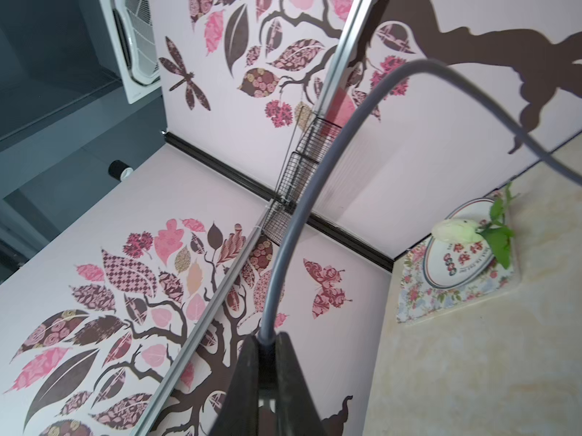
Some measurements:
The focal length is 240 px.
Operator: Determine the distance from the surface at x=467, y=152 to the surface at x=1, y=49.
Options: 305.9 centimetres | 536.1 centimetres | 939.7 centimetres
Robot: 305.9 centimetres
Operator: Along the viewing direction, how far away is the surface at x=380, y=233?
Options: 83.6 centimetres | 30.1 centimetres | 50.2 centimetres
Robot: 83.6 centimetres
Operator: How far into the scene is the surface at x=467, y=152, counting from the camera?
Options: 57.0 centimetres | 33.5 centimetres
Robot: 57.0 centimetres
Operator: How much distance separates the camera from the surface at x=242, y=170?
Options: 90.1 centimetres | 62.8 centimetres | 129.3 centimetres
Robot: 90.1 centimetres
